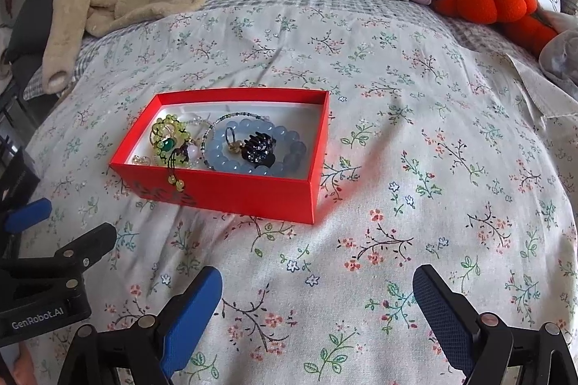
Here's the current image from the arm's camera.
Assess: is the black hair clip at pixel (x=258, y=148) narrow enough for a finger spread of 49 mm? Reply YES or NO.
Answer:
YES
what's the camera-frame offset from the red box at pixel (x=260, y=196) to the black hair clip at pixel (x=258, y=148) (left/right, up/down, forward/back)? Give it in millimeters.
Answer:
3 to the left; 33 up; 4 forward
